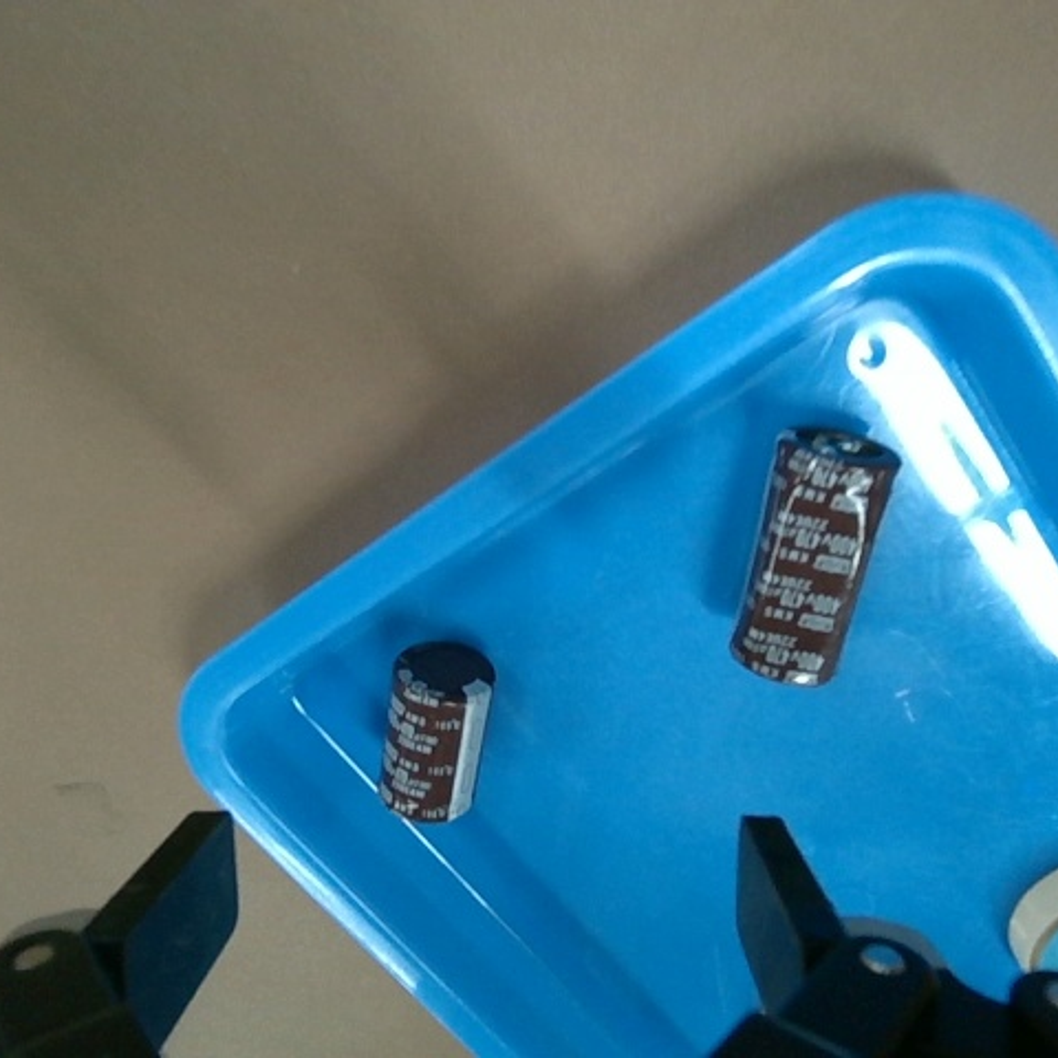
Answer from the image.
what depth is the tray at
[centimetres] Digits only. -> 24.7
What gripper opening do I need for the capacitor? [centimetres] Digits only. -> 2.6
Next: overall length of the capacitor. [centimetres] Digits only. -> 5.2
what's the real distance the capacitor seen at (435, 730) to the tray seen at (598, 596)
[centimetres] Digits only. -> 6.0
